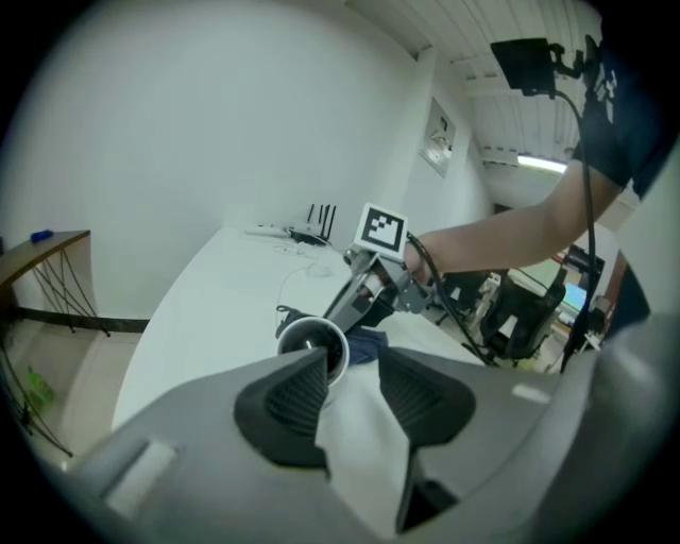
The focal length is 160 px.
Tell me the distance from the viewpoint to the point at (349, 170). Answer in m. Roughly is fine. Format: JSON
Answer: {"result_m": 0.98}
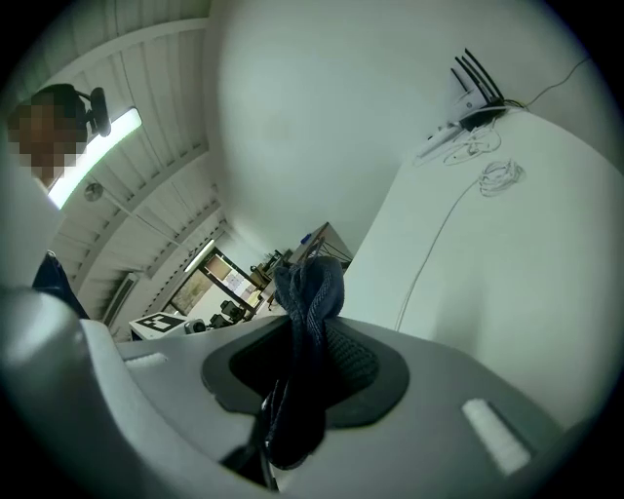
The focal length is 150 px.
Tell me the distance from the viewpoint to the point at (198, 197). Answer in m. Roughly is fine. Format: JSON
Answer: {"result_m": 2.40}
